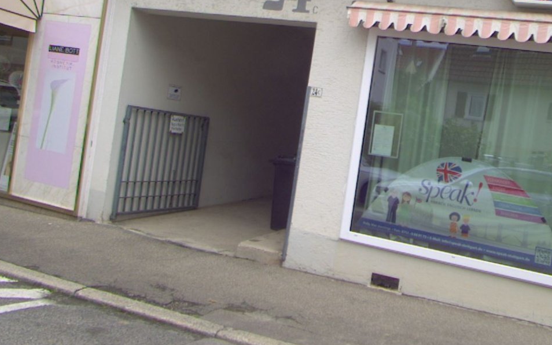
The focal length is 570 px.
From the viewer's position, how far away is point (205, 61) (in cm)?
881

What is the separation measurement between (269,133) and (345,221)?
5.15m

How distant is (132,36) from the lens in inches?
289

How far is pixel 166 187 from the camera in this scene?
848 cm

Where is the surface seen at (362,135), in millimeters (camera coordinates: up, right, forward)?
(376, 910, 5884)

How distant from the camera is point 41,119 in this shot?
7836 millimetres

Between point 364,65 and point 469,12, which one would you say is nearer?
point 469,12

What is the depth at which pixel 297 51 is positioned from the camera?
37.2 ft

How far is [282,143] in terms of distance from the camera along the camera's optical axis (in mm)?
11454

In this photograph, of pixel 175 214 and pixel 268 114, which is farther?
pixel 268 114

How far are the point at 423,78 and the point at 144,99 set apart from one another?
12.4ft

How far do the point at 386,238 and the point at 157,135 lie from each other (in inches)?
141

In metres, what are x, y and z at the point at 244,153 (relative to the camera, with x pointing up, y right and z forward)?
(0.32, -0.53, 10.23)

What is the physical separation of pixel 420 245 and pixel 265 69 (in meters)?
5.51

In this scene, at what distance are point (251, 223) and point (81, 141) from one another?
2570mm

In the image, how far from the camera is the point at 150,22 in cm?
758

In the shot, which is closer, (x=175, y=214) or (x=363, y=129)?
(x=363, y=129)

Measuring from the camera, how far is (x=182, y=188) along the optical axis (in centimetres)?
875

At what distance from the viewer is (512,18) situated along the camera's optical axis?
194 inches

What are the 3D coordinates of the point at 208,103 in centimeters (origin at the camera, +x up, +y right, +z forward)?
(103, -102, 904)

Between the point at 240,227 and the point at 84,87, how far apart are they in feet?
8.87

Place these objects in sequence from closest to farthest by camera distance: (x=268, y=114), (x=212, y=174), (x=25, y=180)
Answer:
(x=25, y=180), (x=212, y=174), (x=268, y=114)

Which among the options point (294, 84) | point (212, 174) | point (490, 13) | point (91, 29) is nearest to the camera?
point (490, 13)
